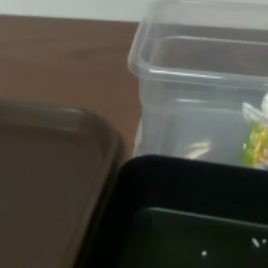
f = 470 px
Estimate how far from the lens the black tray at [171, 236] is.
1. 174 millimetres
2. 322 millimetres
3. 51 millimetres
4. 94 millimetres
2.
The surface at [136, 16]: less than 1000 millimetres from camera?
1. No
2. Yes
2.
How far back from the lens is the surface at [16, 199]?
1. 207 millimetres
2. 120 millimetres
3. 70 millimetres
4. 357 millimetres
4.
Now determine: the surface at [117, 174] or the surface at [167, 39], which is farther from the camera?
1. the surface at [167, 39]
2. the surface at [117, 174]
1.
Is the surface at [3, 258] or is the surface at [116, 105] the farther one from the camera?
1. the surface at [116, 105]
2. the surface at [3, 258]
1.
Let me know whether the surface at [5, 147] is farther from the camera than 800 millimetres.
1. No
2. Yes
1.
